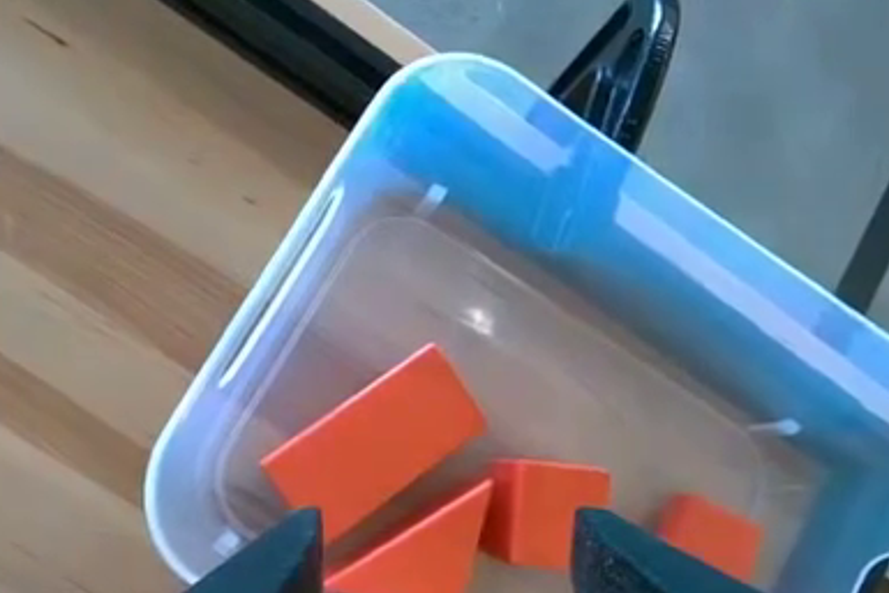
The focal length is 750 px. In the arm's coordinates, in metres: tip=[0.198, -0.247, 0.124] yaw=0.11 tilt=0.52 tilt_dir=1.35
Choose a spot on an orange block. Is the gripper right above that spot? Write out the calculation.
Orange block: at (338, 469)
Going straight down, the gripper lands at: (355, 521)
Offset right in the image: about -0.005 m
Offset up in the image: about 0.015 m
Image right, in the arm's axes = (cos(yaw), sin(yaw)) = (cos(0.11), sin(0.11)) = (0.994, 0.110)
Image up, in the arm's axes = (-sin(yaw), cos(yaw)) = (-0.110, 0.994)
Move = offset right * image right + offset up * image up = -0.005 * (0.994, 0.110) + 0.015 * (-0.110, 0.994) = (-0.007, 0.014) m
Target = tip + move = (0.198, -0.247) + (-0.007, 0.014) = (0.191, -0.233) m
Distance to move = sqrt((-0.007)^2 + 0.014^2) = 0.016 m
Lined up (within 0.02 m)? 0.016 < 0.02, so yes
